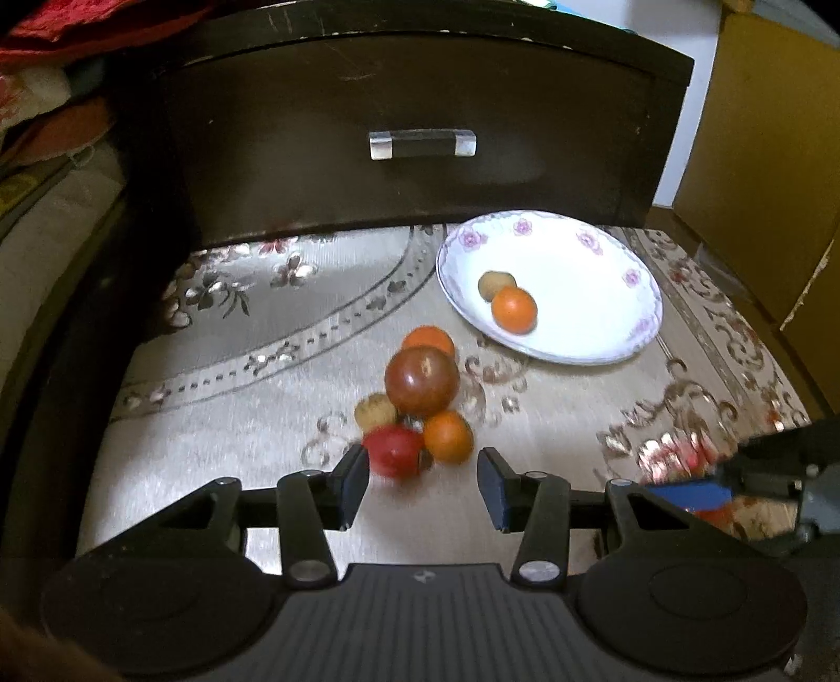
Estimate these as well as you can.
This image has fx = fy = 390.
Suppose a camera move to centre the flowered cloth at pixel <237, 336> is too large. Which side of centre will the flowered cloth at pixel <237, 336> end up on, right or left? right
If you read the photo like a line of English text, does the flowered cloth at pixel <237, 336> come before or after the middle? before
